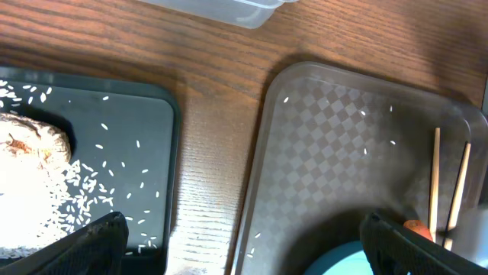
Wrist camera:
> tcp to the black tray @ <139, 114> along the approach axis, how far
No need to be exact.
Around 162 millimeters.
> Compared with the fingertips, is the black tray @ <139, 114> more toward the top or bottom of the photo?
Top.
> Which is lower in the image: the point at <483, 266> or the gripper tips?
The point at <483, 266>.
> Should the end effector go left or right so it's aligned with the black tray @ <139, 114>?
Left.
